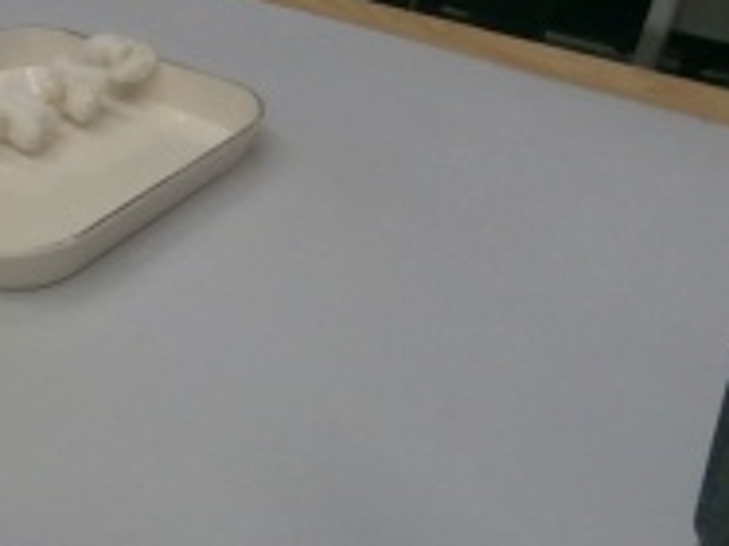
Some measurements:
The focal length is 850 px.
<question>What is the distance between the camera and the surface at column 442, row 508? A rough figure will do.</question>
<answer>8 in</answer>
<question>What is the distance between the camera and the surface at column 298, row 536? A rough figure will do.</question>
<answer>8 in</answer>
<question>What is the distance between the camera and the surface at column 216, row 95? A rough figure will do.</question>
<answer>14 in</answer>
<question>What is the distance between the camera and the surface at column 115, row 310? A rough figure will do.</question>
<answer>10 in</answer>
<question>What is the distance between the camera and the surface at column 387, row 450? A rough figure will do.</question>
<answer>9 in</answer>
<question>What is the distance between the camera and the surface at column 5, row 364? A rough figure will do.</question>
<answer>9 in</answer>
